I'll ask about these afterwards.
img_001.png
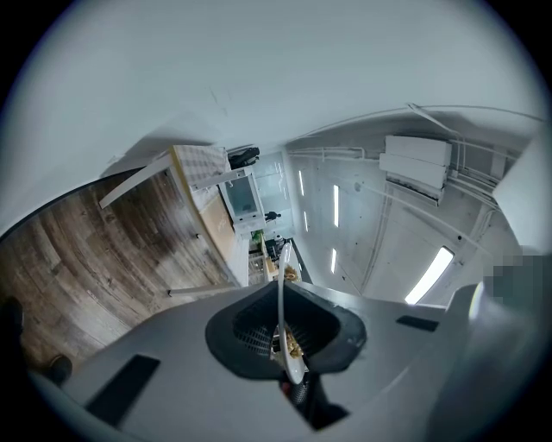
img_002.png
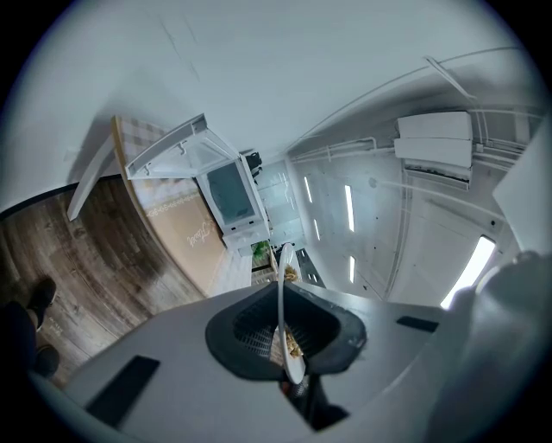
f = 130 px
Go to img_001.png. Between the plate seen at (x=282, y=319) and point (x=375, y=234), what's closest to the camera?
plate seen at (x=282, y=319)
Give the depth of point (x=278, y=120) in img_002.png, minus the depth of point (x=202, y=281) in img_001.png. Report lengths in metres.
-0.301
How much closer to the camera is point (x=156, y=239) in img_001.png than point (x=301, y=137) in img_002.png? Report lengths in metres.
1.499
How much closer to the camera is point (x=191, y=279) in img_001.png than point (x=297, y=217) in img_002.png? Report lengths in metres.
4.725
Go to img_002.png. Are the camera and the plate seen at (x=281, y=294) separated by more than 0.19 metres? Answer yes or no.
no
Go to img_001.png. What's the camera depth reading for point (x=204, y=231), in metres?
0.596
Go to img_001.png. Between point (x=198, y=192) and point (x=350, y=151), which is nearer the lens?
point (x=198, y=192)
